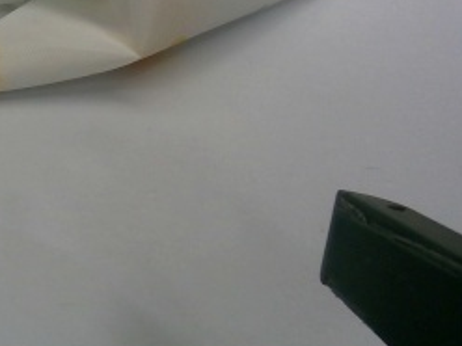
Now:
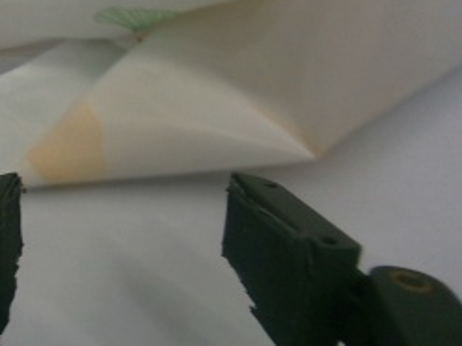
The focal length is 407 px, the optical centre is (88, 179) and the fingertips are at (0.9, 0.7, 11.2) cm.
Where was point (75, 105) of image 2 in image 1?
out of view
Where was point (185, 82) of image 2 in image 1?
[60, 20]
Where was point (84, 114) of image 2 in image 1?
out of view
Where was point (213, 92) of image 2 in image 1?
[79, 25]
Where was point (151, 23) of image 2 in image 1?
out of view
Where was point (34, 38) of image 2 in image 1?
out of view
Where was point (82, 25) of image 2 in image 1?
out of view
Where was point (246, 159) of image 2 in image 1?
[101, 66]
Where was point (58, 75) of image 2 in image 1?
out of view
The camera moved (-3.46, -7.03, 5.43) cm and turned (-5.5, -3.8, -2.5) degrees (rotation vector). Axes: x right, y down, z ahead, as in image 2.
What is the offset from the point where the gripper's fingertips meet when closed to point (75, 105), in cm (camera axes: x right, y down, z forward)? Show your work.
In image 1: out of view, so can't triangulate
Estimated depth ≈ 15.8 cm
Right of the camera = (x - centre x) × depth / focal length = (75 - 88) × 15.8 / 407 = -0.5 cm
Down from the camera = (y - centre y) × depth / focal length = (105 - 179) × 15.8 / 407 = -2.9 cm
Offset = (right, down, depth) - fingertips = (-0.5, -2.9, 15.8) - (0.9, 0.7, 11.2) = (-1.4, -3.6, 4.6) cm
Would closing now pinch that exact spot? no
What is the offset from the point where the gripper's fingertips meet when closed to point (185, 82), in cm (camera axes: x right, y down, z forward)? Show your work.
In image 1: (60, 20)
Lens distortion: small
Without the rotation = (60, 20) rotated by (5.5, 3.8, 2.5) degrees = (95, -27)
Disparity in y = -27 - 82 = -109 px
Pixels from centre = -27 - 179 = -206 px
Depth = (focal length × move down - pixels from centre × move ahead) / disparity = (407 × (-7.03) - (-206) × 5.43) / (-109) = (-2861.21 - (-1118.58)) / (-109) = -1742.63 / (-109) = 16.0 cm
Right of the camera = (x - centre x) × depth / focal length = (185 - 88) × 16.0 / 407 = 3.8 cm
Down from the camera = (y - centre y) × depth / focal length = (82 - 179) × 16.0 / 407 = -3.8 cm
Offset = (right, down, depth) - fingertips = (3.8, -3.8, 16.0) - (0.9, 0.7, 11.2) = (2.9, -4.5, 4.8) cm
Would closing now pinch that exact spot? no
